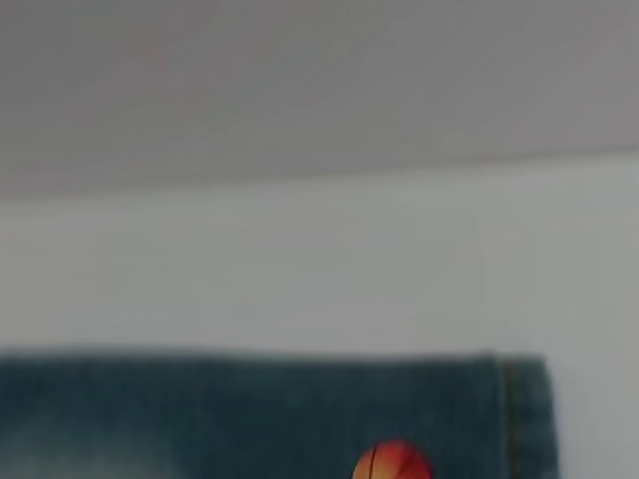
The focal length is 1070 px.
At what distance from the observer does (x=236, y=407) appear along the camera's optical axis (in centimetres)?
38.7

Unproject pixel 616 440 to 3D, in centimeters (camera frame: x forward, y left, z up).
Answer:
(35.1, -9.8, -6.7)

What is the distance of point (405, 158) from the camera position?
0.460 m

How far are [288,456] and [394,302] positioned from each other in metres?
0.075

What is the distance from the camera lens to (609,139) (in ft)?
1.443

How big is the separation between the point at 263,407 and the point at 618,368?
126 millimetres

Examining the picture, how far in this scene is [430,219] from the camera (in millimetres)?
440

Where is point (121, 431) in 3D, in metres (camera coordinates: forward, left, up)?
(0.391, 0.070, -0.068)

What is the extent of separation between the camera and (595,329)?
38.3cm

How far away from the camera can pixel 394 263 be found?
42.6 centimetres

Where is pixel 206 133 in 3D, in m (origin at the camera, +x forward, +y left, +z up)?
(0.463, 0.048, 0.045)

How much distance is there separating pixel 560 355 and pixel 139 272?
17.8 cm

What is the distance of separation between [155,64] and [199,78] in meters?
0.018

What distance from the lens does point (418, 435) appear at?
36.3 cm

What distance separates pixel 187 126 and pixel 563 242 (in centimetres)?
16.5

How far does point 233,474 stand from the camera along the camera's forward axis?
1.216ft

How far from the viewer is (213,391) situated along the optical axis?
0.394m

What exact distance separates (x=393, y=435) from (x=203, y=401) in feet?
0.236
